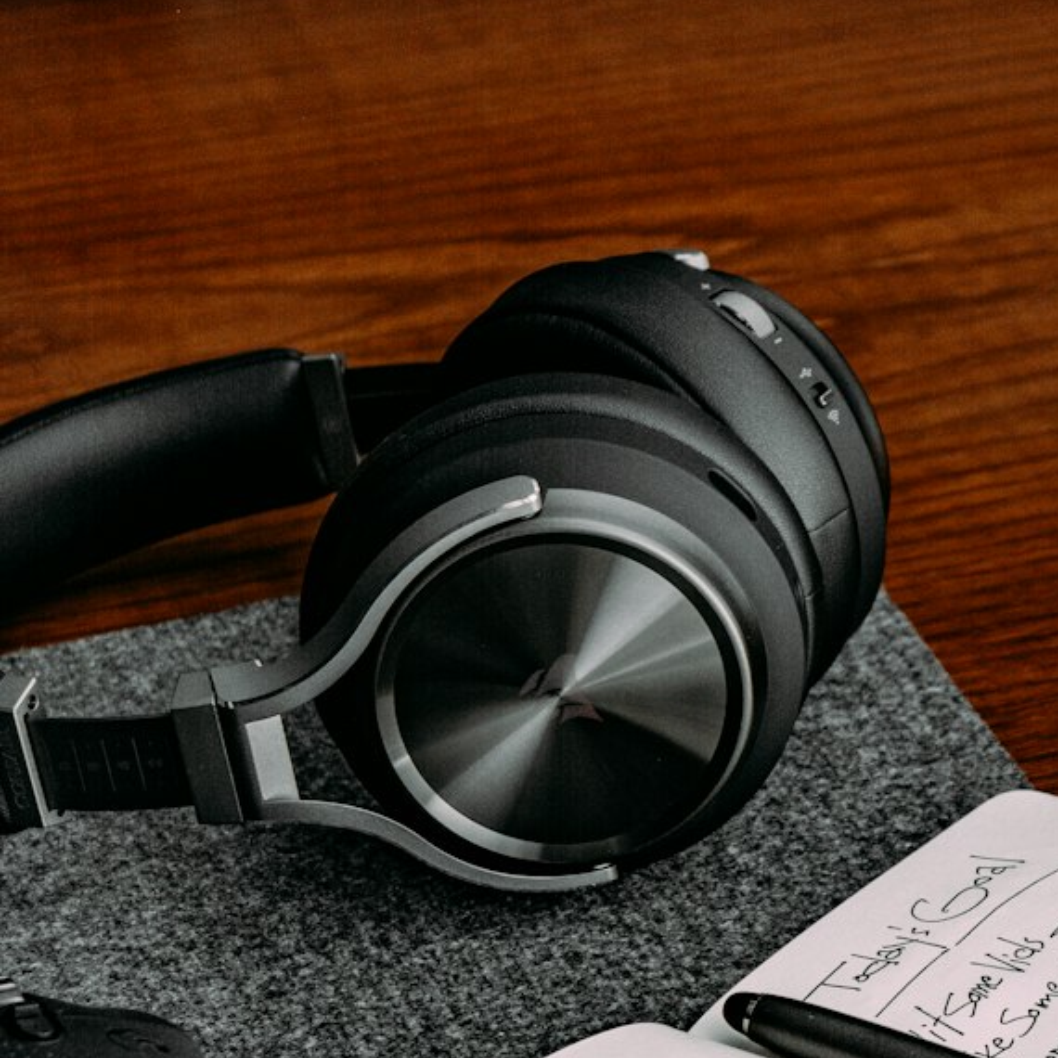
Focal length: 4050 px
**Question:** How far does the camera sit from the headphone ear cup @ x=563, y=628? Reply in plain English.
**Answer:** The headphone ear cup @ x=563, y=628 sits about 30.3 inches away.

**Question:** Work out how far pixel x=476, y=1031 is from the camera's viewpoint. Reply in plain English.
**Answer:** About 30.4 inches from the camera.

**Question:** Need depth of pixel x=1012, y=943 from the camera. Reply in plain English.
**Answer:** Approximately 30.7 inches.

